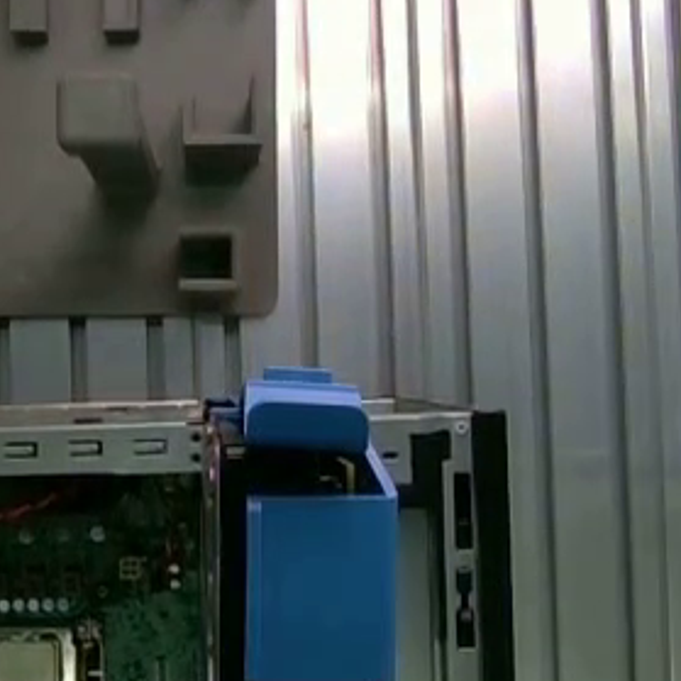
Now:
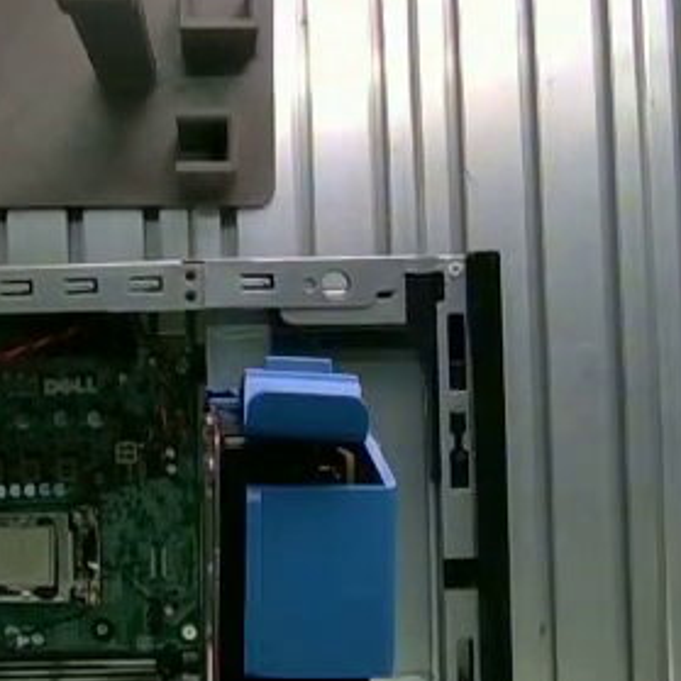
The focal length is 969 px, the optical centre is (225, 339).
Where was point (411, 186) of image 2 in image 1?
[414, 286]
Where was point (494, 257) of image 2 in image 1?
[499, 417]
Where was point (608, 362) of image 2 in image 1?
[613, 469]
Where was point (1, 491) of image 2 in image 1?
[4, 606]
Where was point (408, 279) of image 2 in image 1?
[414, 440]
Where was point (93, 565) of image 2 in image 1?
[97, 676]
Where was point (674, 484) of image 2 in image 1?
[679, 591]
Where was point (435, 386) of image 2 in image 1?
[441, 540]
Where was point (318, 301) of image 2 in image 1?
hidden
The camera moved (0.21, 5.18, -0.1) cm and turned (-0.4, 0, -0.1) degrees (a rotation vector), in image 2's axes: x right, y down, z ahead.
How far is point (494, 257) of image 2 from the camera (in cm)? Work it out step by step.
In image 1: (499, 417)
Lens distortion: small
With the camera's turn undone = (499, 417) rotated by (0.4, 0, 0.1) degrees = (499, 411)
Disparity in y = 411 - 257 = 154 px
Pixels from centre = 411 - 339 = 72 px
Depth = (focal length * move down - pixels from centre * move ahead) / disparity = (969 * 5.18 - 72 * (-0.1)) / 154 = (5019.42 - (-7.2)) / 154 = 5026.62 / 154 = 32.6 cm
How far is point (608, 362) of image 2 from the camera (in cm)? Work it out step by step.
In image 1: (613, 469)
Lens distortion: small
With the camera's turn undone = (613, 469) rotated by (0.4, 0, 0.1) degrees = (612, 463)
Disparity in y = 463 - 362 = 101 px
Pixels from centre = 463 - 339 = 124 px
Depth = (focal length * move down - pixels from centre * move ahead) / disparity = (969 * 5.18 - 124 * (-0.1)) / 101 = (5019.42 - (-12.4)) / 101 = 5031.82 / 101 = 49.8 cm
